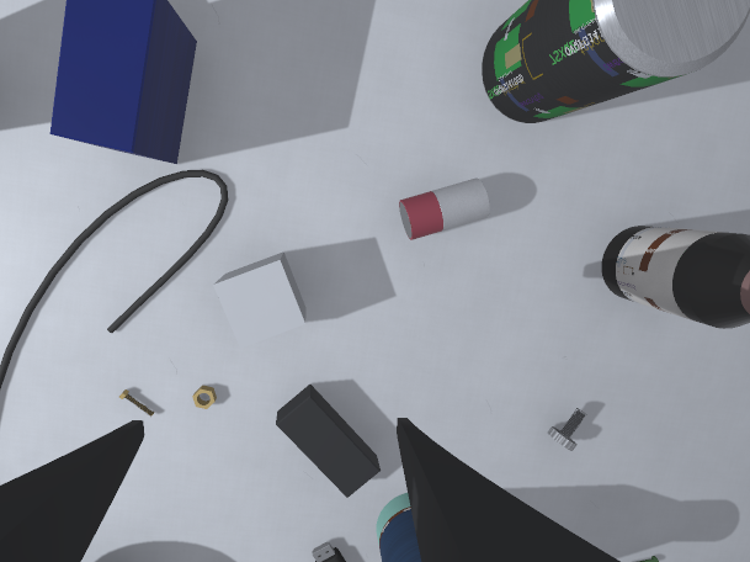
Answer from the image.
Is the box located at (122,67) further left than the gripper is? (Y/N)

Y

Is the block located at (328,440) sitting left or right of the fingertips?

Right

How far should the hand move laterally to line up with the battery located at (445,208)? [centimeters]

9.0 cm to the right

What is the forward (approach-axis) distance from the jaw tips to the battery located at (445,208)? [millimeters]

128 mm

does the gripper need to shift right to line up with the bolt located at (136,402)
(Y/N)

N

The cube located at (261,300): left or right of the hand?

Left

